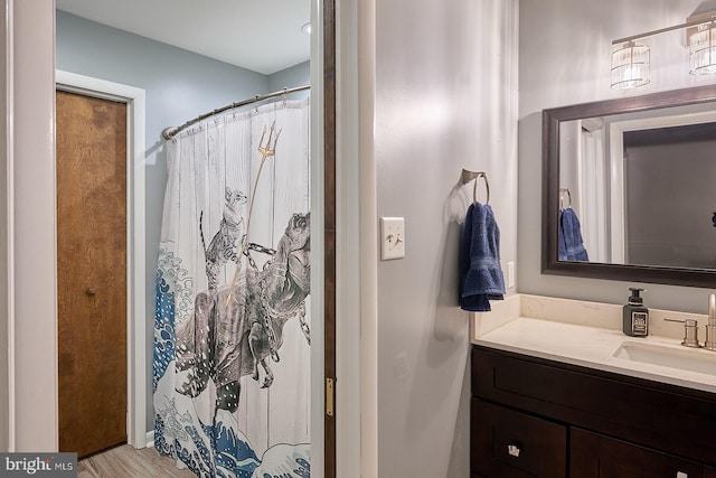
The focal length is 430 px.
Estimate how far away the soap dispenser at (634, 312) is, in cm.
158.9
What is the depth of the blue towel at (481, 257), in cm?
138.6
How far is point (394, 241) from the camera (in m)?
1.140
